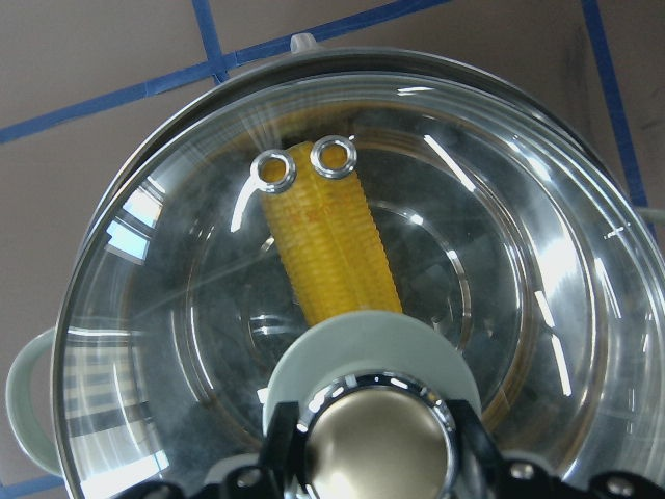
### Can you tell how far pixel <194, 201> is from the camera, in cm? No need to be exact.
22 centimeters

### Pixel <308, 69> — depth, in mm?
184 millimeters

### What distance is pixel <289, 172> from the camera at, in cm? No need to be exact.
22 centimeters

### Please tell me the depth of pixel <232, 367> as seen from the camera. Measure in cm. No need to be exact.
28 centimeters

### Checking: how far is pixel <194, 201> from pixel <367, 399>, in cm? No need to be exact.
13 centimeters

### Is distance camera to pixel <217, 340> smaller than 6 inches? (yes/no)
no

